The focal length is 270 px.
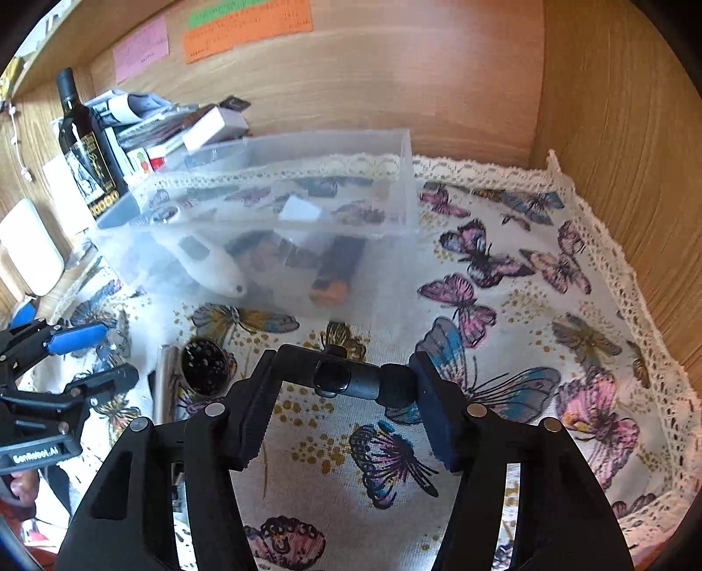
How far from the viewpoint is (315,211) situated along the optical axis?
172 millimetres

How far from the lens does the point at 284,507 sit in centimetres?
9.3

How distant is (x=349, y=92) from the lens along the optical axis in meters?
0.296

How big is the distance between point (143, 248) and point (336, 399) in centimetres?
15.7

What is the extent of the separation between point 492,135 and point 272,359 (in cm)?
39.7

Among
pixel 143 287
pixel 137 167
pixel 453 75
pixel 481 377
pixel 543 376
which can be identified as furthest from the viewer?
pixel 137 167

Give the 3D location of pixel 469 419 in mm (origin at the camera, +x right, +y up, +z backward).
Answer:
(37, -38, -68)

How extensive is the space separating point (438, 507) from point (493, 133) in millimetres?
418

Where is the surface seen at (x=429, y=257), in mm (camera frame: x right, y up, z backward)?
(64, 26, -196)

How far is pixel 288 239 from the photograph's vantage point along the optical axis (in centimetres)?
11.8

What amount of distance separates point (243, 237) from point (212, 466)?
3.98 inches

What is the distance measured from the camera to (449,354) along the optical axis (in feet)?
0.473

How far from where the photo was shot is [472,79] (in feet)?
0.807

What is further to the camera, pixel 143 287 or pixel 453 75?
pixel 453 75

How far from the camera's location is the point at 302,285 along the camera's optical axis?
145 millimetres

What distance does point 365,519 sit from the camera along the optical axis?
88mm

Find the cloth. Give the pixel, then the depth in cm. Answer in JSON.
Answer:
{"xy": [527, 307], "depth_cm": 15.7}

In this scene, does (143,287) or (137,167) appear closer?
(143,287)
